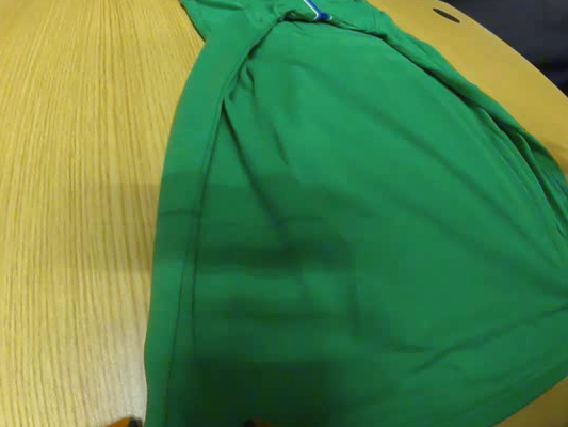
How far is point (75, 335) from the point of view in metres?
0.112

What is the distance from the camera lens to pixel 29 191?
0.139 meters

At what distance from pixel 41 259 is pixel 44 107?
0.124m

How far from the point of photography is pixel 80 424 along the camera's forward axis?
9.4 centimetres

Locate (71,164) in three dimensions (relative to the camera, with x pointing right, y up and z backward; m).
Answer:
(-0.109, 0.033, -0.154)

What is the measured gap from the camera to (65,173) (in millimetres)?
150

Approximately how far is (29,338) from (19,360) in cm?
1.2

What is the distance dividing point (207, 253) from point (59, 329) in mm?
78

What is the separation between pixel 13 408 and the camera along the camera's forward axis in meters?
0.085

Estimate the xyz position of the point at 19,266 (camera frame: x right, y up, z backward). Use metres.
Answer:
(-0.118, -0.024, -0.118)

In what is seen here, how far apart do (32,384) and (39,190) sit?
110mm

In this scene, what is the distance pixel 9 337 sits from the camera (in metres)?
0.100

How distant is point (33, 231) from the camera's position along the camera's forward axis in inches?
5.09

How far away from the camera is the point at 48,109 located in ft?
0.563

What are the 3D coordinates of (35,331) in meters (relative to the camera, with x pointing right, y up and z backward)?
(-0.102, -0.055, -0.107)

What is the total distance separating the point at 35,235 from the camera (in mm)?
129
